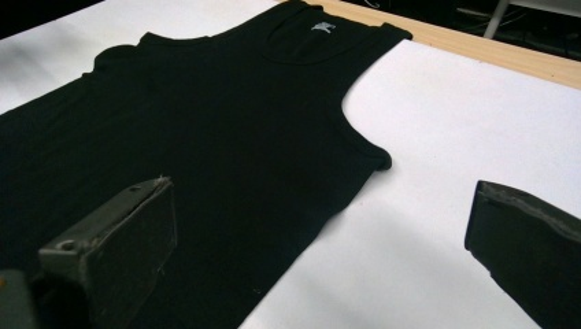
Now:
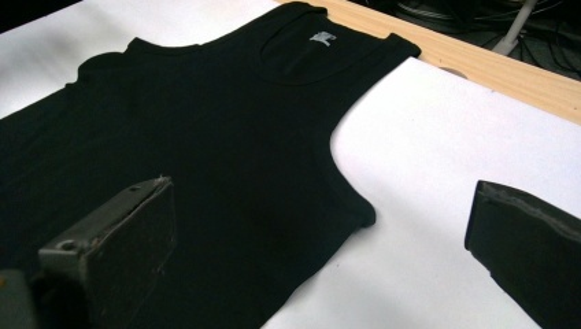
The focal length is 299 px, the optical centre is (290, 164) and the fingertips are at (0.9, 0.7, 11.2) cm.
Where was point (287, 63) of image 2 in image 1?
[293, 48]
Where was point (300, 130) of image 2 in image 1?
[313, 99]
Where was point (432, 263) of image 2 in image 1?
[446, 196]
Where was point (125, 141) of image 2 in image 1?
[147, 116]
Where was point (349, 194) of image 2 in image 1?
[364, 145]
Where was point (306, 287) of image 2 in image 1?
[335, 221]
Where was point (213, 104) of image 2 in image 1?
[228, 83]
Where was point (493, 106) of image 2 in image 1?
[483, 73]
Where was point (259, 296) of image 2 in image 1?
[292, 231]
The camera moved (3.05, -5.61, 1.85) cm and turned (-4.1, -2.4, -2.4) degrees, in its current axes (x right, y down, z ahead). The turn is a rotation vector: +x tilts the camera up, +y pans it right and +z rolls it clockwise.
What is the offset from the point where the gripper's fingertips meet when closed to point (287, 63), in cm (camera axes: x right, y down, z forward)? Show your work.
In image 1: (293, 48)
Lens distortion: small
Without the rotation = (293, 48) rotated by (4.1, 2.4, 2.4) degrees = (311, 23)
Parallax in y = 23 − 63 = -40 px
Pixels from centre = 23 − 164 = -141 px
Depth = (focal length × move down − pixels from centre × move ahead) ÷ parallax = (299 × (-5.61) − (-141) × 1.85) ÷ (-40) = (-1677.39 − (-260.85)) ÷ (-40) = -1416.54 ÷ (-40) = 35.4 cm
Right of the camera = (x − centre x) × depth ÷ focal length = (287 − 290) × 35.4 ÷ 299 = -0.4 cm
Down from the camera = (y − centre y) × depth ÷ focal length = (63 − 164) × 35.4 ÷ 299 = -12.0 cm
Offset = (right, down, depth) − fingertips = (-0.4, -12.0, 35.4) − (0.9, 0.7, 11.2) = (-1.3, -12.7, 24.2) cm
Between the fingers? no
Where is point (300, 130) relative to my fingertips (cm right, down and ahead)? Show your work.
In image 1: (313, 99)
Lens distortion: small
Without the rotation = (313, 99) rotated by (4.1, 2.4, 2.4) degrees = (329, 77)
Parallax in y = 77 − 130 = -53 px
Pixels from centre = 77 − 164 = -87 px
Depth = (focal length × move down − pixels from centre × move ahead) ÷ parallax = (299 × (-5.61) − (-87) × 1.85) ÷ (-53) = (-1677.39 − (-160.95)) ÷ (-53) = -1516.44 ÷ (-53) = 28.6 cm
Right of the camera = (x − centre x) × depth ÷ focal length = (300 − 290) × 28.6 ÷ 299 = 1.0 cm
Down from the camera = (y − centre y) × depth ÷ focal length = (130 − 164) × 28.6 ÷ 299 = -3.3 cm
Offset = (right, down, depth) − fingertips = (1.0, -3.3, 28.6) − (0.9, 0.7, 11.2) = (0.1, -4.0, 17.4) cm
Between the fingers? no
